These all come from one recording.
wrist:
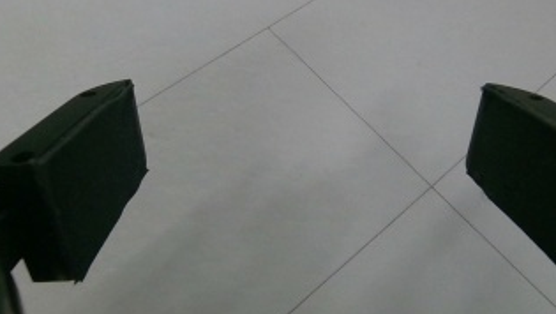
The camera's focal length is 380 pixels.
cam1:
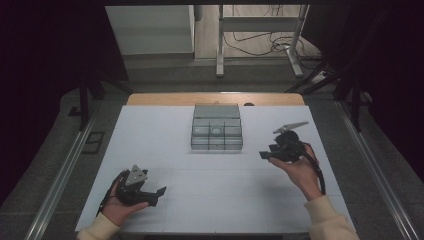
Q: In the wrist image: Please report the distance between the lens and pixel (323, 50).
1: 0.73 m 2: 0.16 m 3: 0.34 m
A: 2
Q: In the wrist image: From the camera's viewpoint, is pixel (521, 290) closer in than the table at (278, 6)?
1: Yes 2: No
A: 1
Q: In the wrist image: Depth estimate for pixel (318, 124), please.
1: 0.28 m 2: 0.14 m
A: 2
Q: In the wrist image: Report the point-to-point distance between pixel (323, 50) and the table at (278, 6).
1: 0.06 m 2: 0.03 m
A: 2
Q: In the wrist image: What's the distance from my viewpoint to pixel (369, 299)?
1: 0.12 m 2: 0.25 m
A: 1
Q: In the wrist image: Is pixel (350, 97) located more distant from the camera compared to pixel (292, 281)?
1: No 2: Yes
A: 2
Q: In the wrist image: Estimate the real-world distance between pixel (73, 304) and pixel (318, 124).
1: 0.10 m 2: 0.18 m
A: 1
